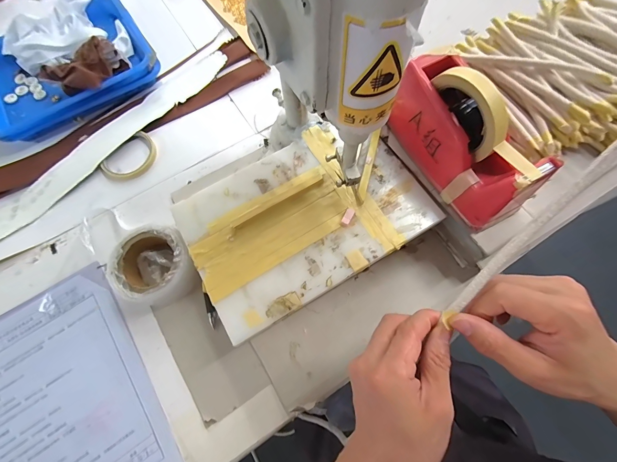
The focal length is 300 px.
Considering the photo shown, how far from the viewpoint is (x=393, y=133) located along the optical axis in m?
0.418

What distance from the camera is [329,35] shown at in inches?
7.05

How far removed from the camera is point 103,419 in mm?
357

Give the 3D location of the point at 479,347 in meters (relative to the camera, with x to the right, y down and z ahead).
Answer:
(0.132, 0.090, 0.229)

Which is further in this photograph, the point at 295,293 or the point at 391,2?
the point at 295,293

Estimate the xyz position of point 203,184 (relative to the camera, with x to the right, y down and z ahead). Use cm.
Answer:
(-16.4, -7.3, 46.4)

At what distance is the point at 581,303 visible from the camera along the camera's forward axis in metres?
0.208

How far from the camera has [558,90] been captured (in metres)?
0.370

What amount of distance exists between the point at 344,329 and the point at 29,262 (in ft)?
1.499

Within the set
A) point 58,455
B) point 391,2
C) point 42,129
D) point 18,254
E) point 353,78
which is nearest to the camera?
point 391,2

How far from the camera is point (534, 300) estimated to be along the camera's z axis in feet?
0.705

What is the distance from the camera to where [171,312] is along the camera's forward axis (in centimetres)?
39.7

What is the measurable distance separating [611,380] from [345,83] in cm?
29.0

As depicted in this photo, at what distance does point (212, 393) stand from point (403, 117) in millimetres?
422

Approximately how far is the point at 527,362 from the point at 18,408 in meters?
0.548

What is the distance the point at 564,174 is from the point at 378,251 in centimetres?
26.3

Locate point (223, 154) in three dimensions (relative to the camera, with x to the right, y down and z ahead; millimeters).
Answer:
(-141, -127, 493)

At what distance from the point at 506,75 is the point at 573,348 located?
0.344m

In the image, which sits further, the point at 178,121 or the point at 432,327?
the point at 178,121

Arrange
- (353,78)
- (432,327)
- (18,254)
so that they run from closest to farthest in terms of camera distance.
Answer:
(353,78) < (432,327) < (18,254)

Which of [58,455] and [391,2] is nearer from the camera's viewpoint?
[391,2]

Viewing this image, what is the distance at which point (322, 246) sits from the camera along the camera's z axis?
36.8cm

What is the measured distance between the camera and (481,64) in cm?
40.0
